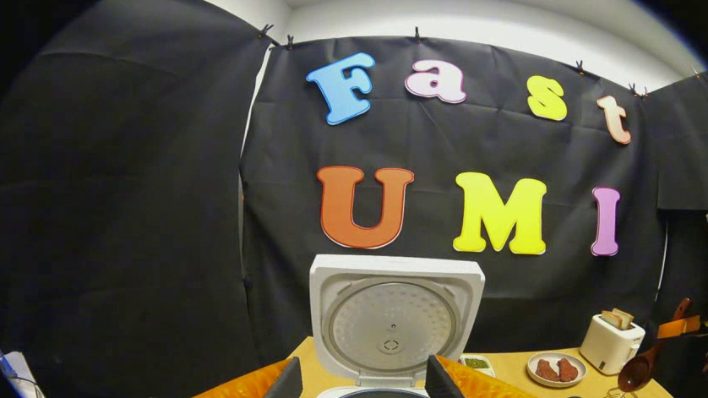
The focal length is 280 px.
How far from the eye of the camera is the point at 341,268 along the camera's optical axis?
31.0cm

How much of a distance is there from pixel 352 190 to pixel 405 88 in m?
0.478

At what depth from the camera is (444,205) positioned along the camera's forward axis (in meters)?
0.846

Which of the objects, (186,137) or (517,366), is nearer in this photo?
(517,366)

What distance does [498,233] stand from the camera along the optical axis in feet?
2.624

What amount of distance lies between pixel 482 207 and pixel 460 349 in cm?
62.3

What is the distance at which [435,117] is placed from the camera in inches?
34.84

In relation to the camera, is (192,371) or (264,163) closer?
(192,371)

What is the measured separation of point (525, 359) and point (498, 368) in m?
0.119

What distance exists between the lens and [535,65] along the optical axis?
82.6cm

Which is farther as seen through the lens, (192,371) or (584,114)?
(584,114)

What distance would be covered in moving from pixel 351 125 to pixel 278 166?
30.4 cm

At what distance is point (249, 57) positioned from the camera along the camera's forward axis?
89.4 cm

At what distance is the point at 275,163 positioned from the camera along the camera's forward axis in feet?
3.077

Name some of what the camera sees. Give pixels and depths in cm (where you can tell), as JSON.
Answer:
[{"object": "plate", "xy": [555, 368], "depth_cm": 43.2}, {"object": "table", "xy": [511, 367], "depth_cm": 50.6}, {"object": "toaster", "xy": [610, 341]}, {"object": "wooden spoon", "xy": [637, 373]}]

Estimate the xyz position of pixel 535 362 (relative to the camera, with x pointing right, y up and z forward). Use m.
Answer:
(0.505, -0.493, 0.487)

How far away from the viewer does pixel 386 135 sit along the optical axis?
0.911 m

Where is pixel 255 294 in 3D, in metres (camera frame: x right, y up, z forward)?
(-0.370, -0.380, 0.886)
